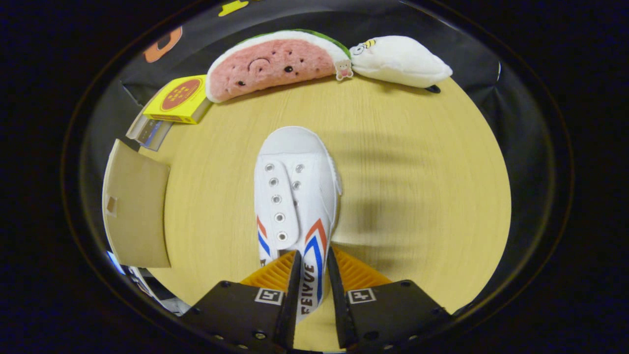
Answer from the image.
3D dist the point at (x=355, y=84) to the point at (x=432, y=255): 33.4 cm
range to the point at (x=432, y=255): 12.3 cm
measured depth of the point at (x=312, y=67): 20.3 cm
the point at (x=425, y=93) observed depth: 21.0 cm
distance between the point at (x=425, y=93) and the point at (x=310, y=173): 29.7 cm
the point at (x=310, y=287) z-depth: 10.5 cm
